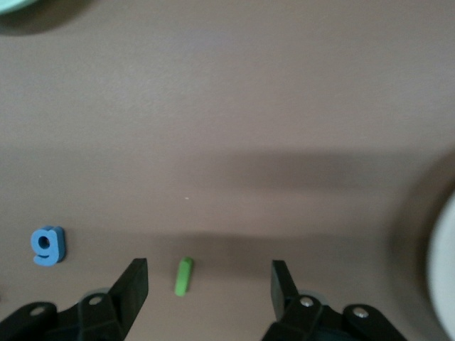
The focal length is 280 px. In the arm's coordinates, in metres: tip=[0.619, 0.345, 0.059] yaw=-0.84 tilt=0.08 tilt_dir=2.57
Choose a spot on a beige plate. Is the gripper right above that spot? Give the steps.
Beige plate: at (443, 276)
Where the gripper would land: (220, 234)
Error right in the image ~ 0.164 m
Error up in the image ~ -0.024 m
Image right, in the arm's axes = (cos(yaw), sin(yaw)) = (cos(-0.84), sin(-0.84)) = (0.667, -0.745)
Image up, in the arm's axes = (-sin(yaw), cos(yaw)) = (0.745, 0.667)
Move = error right * image right + error up * image up = 0.164 * (0.667, -0.745) + (-0.024) * (0.745, 0.667) = (0.092, -0.138) m
New position = tip + move = (0.619, 0.345) + (0.092, -0.138) = (0.711, 0.207) m
Length of the move = sqrt(0.092**2 + (-0.138)**2) = 0.166 m
Lined up (within 0.02 m)? 0.166 >= 0.02, so no
